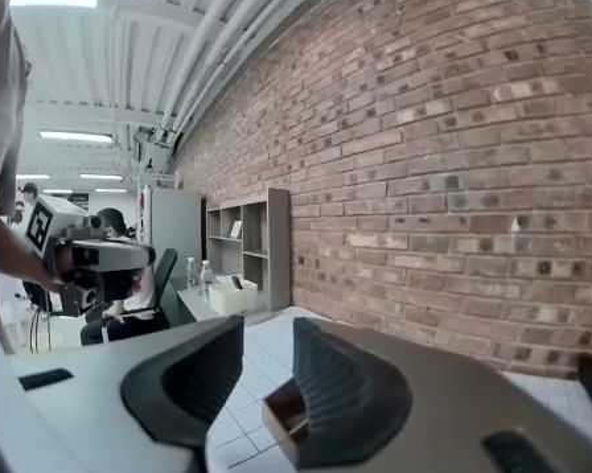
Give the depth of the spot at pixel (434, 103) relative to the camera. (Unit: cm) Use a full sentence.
The spot at pixel (434, 103) has a depth from the camera of 49.7 cm.
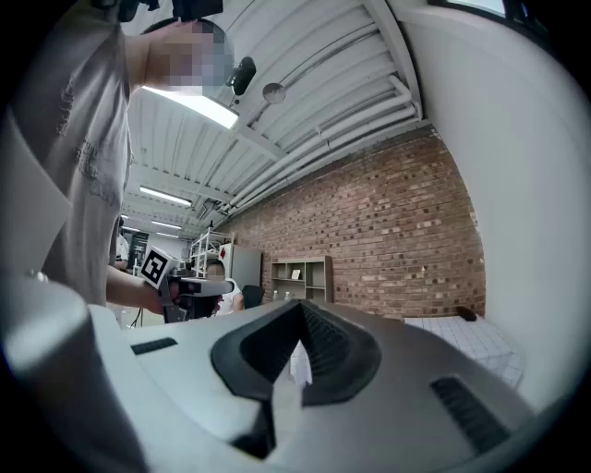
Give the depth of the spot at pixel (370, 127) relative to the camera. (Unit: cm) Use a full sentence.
The spot at pixel (370, 127) has a depth from the camera of 110.5 cm.
